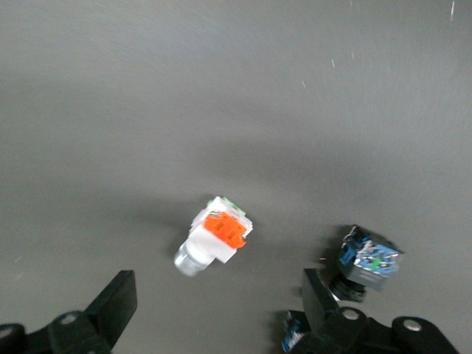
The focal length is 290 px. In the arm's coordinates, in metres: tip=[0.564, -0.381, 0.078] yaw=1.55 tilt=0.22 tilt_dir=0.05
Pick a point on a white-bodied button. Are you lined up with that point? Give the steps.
White-bodied button: at (214, 237)
Spot straight below the gripper: (223, 239)
Offset right in the image ~ -0.006 m
Offset up in the image ~ 0.001 m
Image right, in the arm's axes = (cos(yaw), sin(yaw)) = (cos(1.55), sin(1.55)) = (0.021, 1.000)
Image up, in the arm's axes = (-sin(yaw), cos(yaw)) = (-1.000, 0.021)
Move = offset right * image right + offset up * image up = -0.006 * (0.021, 1.000) + 0.001 * (-1.000, 0.021) = (-0.001, -0.006) m
New position = tip + move = (0.564, -0.381) + (-0.001, -0.006) = (0.563, -0.387) m
Length of the move = sqrt((-0.001)**2 + (-0.006)**2) = 0.006 m
Lined up (within 0.02 m)? 0.006 < 0.02, so yes
